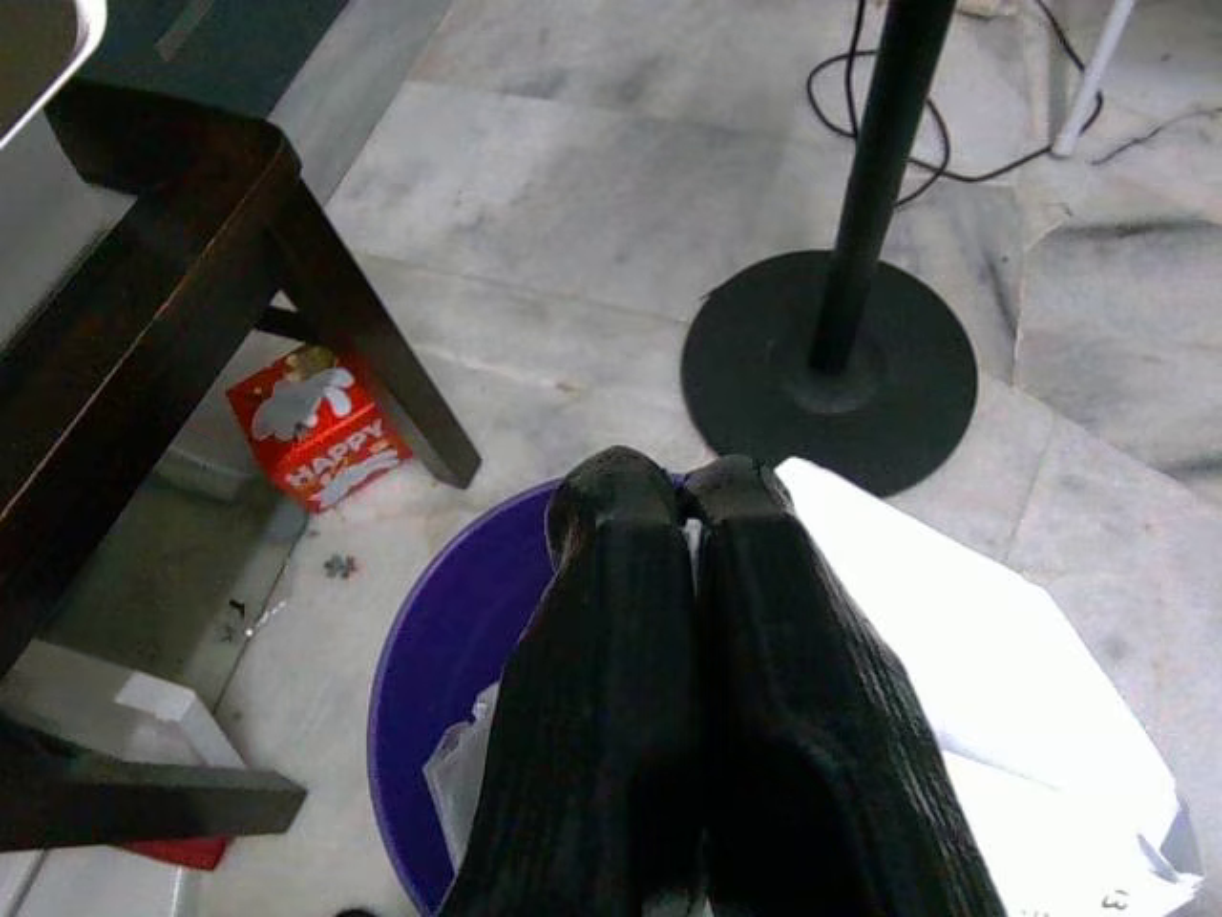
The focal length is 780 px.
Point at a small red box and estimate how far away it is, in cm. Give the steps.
Position in the image: (319, 438)
Edge pixels: (275, 363), (354, 489)
Apparent size = sqrt((354 - 275)^2 + (489 - 363)^2) = 149 px
Real size ≈ 14.2 cm
Depth = focal length * real size / apparent size = 780 * 14.2 / 149 = 74.3 cm
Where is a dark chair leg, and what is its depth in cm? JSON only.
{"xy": [329, 287], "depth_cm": 48.6}
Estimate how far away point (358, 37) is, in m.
1.069
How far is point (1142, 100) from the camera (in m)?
0.882
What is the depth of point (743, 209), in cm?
88.1
